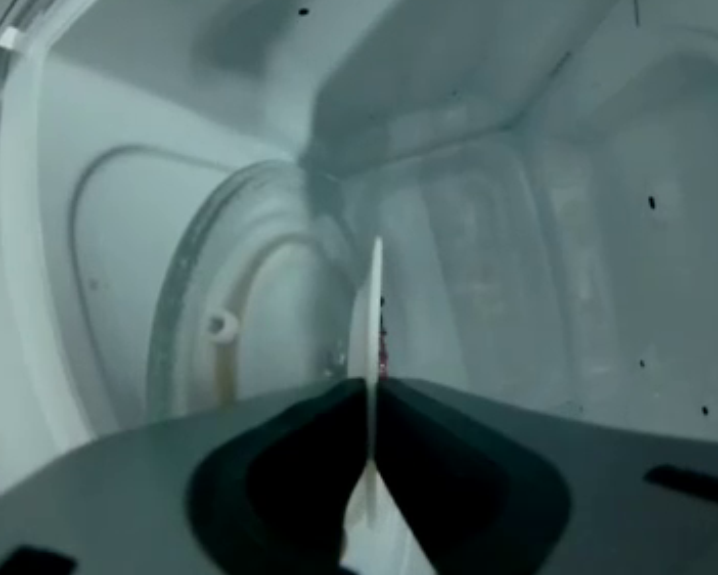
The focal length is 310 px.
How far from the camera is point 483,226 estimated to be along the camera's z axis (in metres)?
0.243

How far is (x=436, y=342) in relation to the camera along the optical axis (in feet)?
0.913

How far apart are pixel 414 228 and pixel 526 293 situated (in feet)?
0.369

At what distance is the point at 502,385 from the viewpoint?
27.0 centimetres

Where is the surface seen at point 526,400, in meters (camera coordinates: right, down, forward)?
(0.153, 0.109, 0.265)

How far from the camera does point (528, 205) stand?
224 mm

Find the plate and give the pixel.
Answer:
(373, 303)

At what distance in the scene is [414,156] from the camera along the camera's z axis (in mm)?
234

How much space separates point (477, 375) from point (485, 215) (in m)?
0.145

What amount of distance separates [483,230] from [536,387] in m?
0.154

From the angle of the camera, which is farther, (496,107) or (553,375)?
(553,375)

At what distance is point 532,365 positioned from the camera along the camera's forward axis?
0.847ft

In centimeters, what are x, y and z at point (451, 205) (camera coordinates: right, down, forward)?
(7.8, -6.8, 24.6)

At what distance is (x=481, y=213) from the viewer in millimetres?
241

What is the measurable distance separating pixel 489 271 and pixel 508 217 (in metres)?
0.048

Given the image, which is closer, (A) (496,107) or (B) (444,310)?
(A) (496,107)

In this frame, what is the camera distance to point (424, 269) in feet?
0.876
